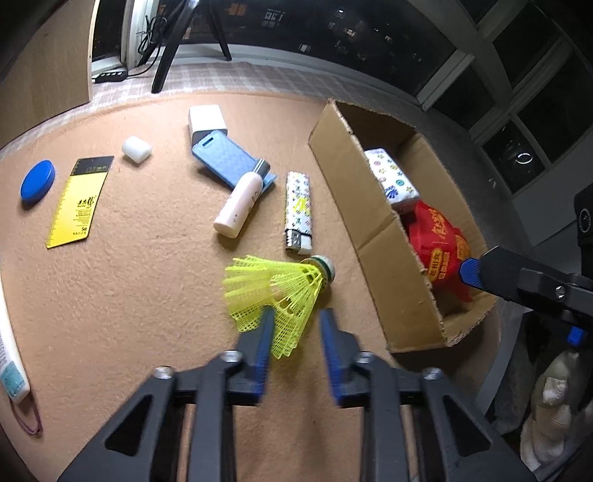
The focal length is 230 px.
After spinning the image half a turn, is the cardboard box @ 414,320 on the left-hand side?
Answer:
Yes
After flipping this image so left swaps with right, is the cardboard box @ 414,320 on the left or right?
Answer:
Left
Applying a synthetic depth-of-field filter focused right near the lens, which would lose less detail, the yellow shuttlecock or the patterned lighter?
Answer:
The yellow shuttlecock
